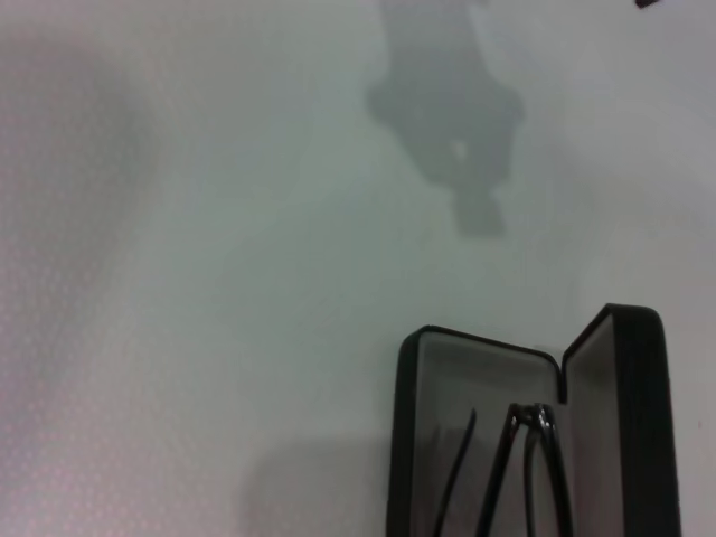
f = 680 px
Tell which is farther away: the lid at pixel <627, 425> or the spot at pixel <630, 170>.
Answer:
spot at pixel <630, 170>
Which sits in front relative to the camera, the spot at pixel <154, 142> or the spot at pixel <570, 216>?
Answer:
spot at pixel <154, 142>
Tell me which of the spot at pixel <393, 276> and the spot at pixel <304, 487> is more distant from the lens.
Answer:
spot at pixel <393, 276>
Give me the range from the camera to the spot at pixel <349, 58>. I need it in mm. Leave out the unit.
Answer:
311
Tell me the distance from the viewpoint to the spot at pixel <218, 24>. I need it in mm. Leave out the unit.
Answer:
286
